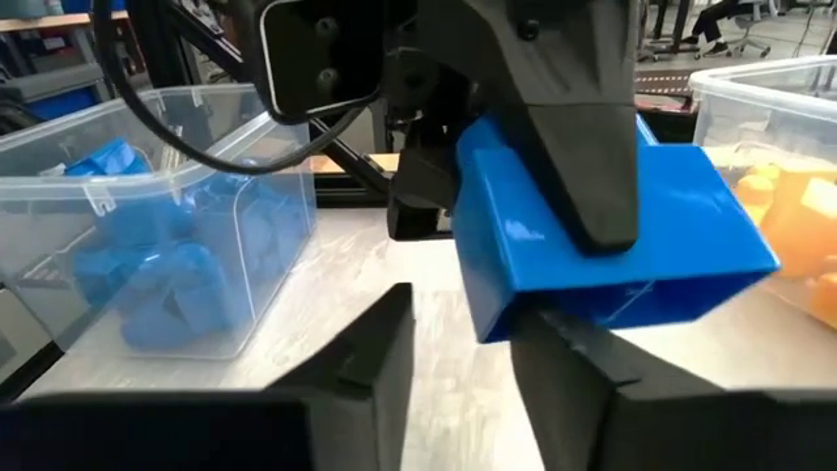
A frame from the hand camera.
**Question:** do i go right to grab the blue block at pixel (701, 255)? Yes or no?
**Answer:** yes

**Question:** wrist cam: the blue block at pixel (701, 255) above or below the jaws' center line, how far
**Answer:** up by 2.0 cm

